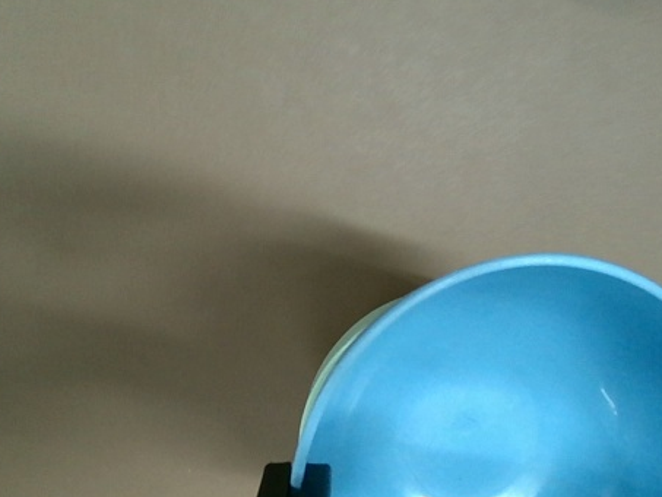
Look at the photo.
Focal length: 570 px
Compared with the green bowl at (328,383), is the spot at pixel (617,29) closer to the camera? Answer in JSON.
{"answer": false}
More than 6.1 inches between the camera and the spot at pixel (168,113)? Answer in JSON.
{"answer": true}
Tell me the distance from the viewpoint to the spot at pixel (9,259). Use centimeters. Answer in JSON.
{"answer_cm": 25.5}
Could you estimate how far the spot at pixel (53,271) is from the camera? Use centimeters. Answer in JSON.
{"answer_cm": 25.9}
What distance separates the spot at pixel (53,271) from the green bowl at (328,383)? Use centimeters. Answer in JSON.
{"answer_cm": 17.3}
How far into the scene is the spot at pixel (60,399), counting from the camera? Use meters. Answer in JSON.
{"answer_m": 0.272}
